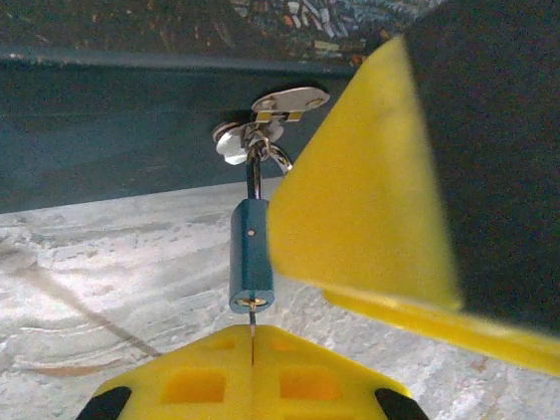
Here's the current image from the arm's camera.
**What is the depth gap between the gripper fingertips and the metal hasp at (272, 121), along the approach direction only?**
3.1 centimeters.

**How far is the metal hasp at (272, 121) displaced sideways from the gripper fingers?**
Right: 0.5 centimeters.

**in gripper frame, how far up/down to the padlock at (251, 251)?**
Up: 2.0 centimeters.

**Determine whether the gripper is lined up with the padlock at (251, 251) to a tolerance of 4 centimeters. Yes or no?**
Yes.

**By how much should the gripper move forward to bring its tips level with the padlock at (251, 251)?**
1.1 centimeters.

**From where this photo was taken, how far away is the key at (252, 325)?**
8.8 centimeters.

